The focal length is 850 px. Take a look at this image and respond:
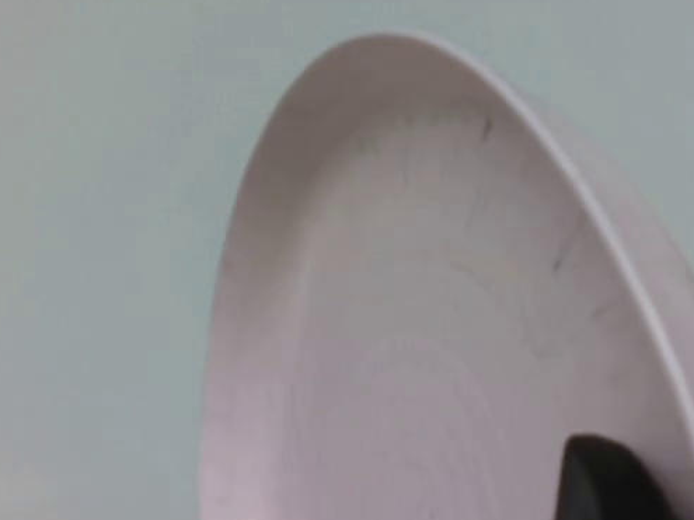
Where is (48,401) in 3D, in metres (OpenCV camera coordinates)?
(-0.162, 0.077, 0.459)

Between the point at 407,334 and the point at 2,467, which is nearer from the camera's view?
the point at 407,334

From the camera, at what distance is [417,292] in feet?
0.625

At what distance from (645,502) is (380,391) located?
11.2 centimetres

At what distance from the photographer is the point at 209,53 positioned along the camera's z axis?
419mm

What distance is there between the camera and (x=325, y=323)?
23.3cm

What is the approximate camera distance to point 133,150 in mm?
430

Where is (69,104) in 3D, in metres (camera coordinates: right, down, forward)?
(-0.140, -0.078, 0.427)

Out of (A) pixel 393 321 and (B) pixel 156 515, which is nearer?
(A) pixel 393 321

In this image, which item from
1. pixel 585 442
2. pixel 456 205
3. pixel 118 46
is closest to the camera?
pixel 585 442

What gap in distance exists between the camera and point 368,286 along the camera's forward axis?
8.31 inches

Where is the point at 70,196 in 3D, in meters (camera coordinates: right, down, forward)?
(-0.142, -0.033, 0.437)

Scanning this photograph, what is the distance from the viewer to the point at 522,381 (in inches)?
6.15

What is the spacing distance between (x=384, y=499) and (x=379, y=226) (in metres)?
0.066

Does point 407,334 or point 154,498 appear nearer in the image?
point 407,334

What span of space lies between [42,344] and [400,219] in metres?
0.314

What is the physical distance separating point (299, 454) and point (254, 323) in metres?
0.042

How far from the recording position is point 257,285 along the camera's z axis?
0.837 ft

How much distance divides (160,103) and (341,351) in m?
0.244

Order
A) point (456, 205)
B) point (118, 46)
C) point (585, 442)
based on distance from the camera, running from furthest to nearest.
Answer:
point (118, 46), point (456, 205), point (585, 442)

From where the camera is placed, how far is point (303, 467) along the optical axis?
0.248m

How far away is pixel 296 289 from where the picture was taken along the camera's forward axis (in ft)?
0.810

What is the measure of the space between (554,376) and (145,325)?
33.2cm
